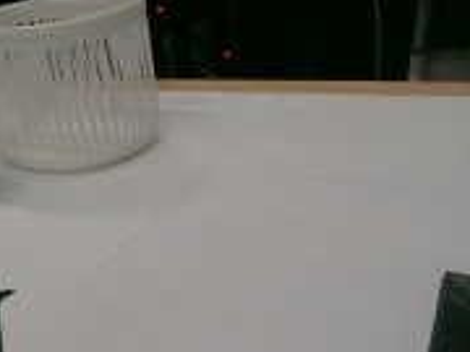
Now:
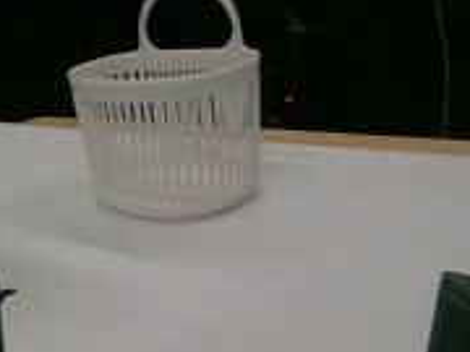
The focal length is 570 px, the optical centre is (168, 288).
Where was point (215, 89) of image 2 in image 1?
[107, 32]
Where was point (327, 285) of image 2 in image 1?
[216, 224]
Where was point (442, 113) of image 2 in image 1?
[375, 60]
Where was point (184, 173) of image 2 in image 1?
[80, 123]
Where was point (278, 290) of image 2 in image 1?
[169, 232]
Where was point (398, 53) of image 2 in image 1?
[330, 1]
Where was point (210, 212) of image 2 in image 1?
[112, 162]
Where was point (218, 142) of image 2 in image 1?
[112, 89]
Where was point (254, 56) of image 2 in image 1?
out of view
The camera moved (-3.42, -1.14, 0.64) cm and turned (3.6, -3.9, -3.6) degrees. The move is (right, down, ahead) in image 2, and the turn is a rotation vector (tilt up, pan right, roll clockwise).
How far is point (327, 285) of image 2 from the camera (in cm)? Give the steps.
Match in image 1: (216, 224)
Lens distortion: small
Without the rotation = (216, 224) rotated by (-3.6, 3.9, 3.6) degrees = (258, 264)
Disparity in x = 258 - 327 = -69 px
Pixels from centre = 258 - 168 = 90 px
Depth = (focal length * move right - pixels from centre * move ahead) / disparity = (570 * (-3.42) - 90 * 0.64) / (-69) = (-1949.4 - 57.6) / (-69) = -2007 / (-69) = 29.1 cm
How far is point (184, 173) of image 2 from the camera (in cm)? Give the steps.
Match in image 1: (80, 123)
Lens distortion: small
Without the rotation = (80, 123) rotated by (-3.6, 3.9, 3.6) degrees = (130, 158)
Disparity in x = 130 - 184 = -54 px
Pixels from centre = 130 - 168 = -38 px
Depth = (focal length * move right - pixels from centre * move ahead) / disparity = (570 * (-3.42) - (-38) * 0.64) / (-54) = (-1949.4 - (-24.32)) / (-54) = -1925.08 / (-54) = 35.6 cm
